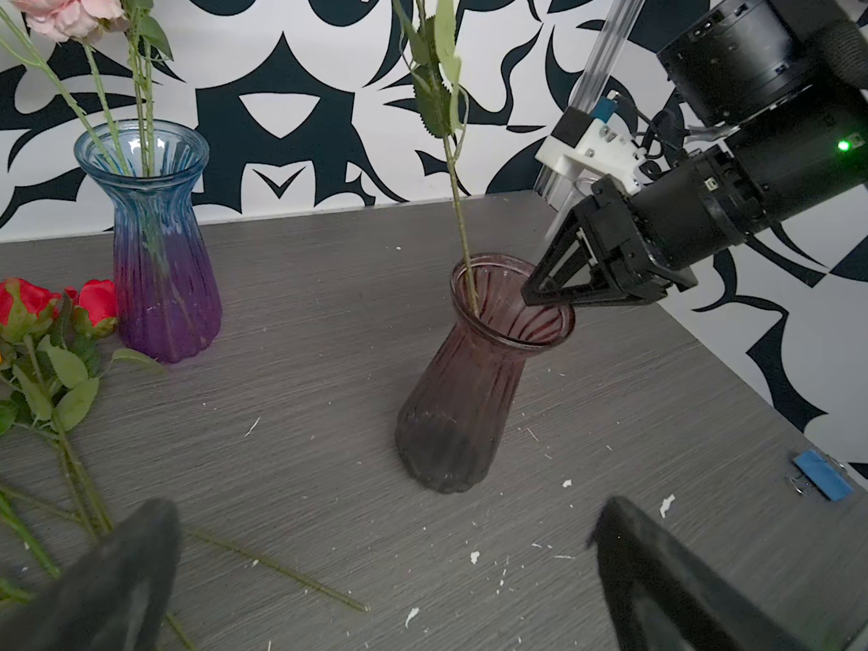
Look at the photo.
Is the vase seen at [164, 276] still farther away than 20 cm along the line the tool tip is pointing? yes
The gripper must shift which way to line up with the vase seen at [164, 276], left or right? left
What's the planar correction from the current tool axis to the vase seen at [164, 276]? left: 20.7 cm / down: 10.0 cm
